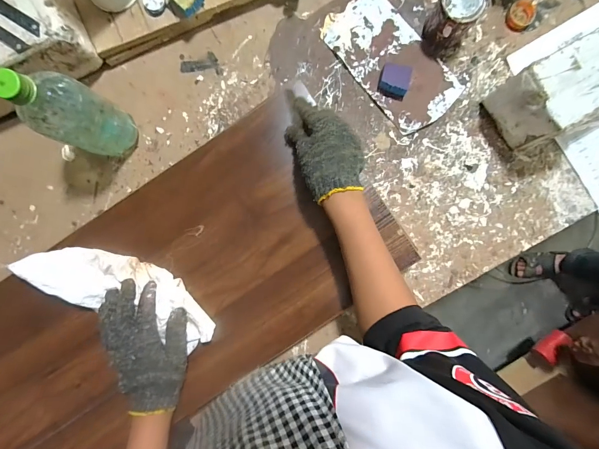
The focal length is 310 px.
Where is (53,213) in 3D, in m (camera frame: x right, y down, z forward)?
(-0.400, -0.018, 0.512)

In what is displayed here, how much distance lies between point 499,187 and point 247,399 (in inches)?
19.22

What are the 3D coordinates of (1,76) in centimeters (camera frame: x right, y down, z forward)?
(-29.4, -14.6, 31.0)

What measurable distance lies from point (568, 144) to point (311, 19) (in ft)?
1.550

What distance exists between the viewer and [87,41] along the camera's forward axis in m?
0.455

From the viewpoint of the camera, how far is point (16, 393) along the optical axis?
18.49 inches

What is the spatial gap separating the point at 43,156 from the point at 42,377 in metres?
0.339

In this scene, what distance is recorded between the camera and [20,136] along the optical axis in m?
0.500

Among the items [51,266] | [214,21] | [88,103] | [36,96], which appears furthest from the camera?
[214,21]

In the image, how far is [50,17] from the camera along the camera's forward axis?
16.12 inches

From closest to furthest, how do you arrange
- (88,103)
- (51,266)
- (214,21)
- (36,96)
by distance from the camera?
1. (36,96)
2. (88,103)
3. (51,266)
4. (214,21)

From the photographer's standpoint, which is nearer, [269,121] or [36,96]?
[36,96]

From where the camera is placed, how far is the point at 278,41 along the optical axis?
0.517 metres

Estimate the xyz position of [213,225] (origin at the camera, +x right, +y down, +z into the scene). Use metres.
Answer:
(-0.126, 0.001, 0.465)

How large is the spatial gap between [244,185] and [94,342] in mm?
315

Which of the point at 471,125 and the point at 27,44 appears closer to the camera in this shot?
the point at 27,44

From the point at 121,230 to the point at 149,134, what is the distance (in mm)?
164

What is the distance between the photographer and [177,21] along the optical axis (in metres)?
0.480

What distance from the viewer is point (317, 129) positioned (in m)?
0.392

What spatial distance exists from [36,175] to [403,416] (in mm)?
613

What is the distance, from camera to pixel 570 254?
1242 mm

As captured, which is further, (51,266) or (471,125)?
(471,125)

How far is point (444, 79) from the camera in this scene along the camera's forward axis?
0.518 metres
